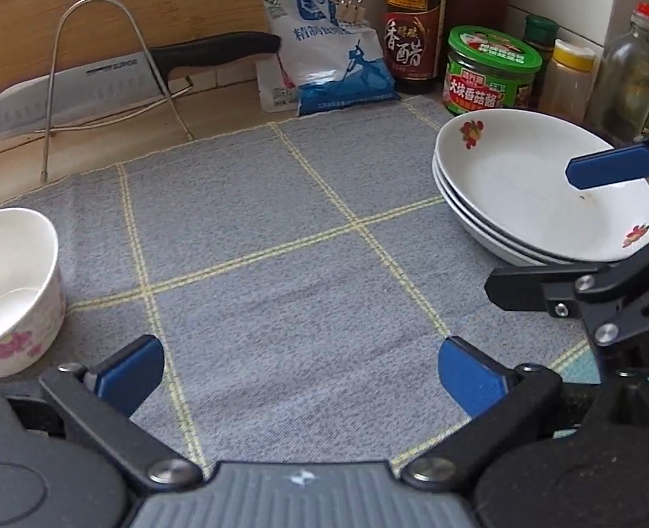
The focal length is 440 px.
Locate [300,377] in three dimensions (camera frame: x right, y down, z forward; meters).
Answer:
(-0.012, 0.059, 0.228)

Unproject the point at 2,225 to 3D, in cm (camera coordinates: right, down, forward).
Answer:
(-20.6, -2.2, 23.1)

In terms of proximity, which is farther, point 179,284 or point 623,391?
point 179,284

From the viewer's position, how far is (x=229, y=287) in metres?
0.270

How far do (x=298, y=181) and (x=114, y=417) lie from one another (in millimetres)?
290

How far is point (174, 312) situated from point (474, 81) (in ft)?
1.155

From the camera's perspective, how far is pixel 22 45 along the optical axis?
288 millimetres

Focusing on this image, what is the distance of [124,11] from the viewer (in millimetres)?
300

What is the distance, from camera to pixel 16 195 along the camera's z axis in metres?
0.328

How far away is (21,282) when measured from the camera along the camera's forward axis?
24.5 centimetres

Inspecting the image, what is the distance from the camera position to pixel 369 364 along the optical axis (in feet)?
0.772

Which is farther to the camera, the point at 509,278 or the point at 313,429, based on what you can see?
the point at 313,429

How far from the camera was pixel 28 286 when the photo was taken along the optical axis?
0.246 metres

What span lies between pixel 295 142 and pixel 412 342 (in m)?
0.225

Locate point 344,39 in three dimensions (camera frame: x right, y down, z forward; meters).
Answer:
(0.023, -0.232, 0.420)

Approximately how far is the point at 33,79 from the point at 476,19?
1.580 feet

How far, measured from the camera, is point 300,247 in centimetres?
29.6

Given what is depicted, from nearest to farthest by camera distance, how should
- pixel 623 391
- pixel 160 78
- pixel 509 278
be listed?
pixel 623 391, pixel 509 278, pixel 160 78

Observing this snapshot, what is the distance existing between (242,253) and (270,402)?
111mm

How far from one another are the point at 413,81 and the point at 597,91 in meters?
0.208

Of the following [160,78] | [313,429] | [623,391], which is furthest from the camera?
[160,78]

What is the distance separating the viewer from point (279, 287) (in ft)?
0.891

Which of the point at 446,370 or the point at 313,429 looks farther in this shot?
the point at 313,429
